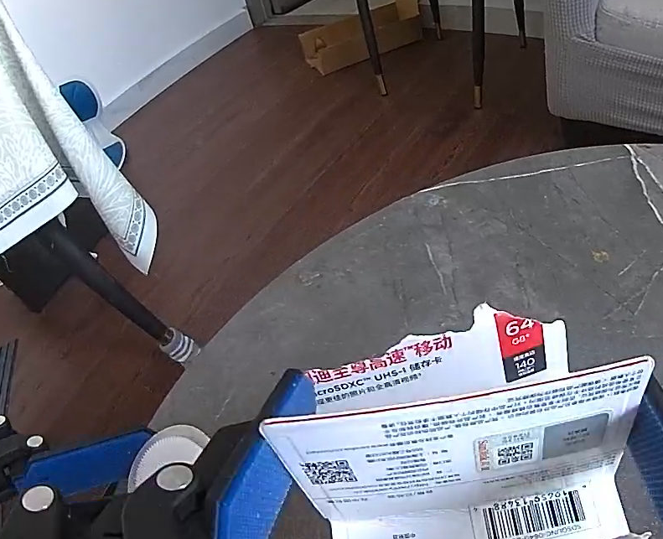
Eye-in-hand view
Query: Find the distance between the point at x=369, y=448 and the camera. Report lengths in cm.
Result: 10.0
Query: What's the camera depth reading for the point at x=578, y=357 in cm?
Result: 18.1
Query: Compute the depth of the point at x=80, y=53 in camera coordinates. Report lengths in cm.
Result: 166.3
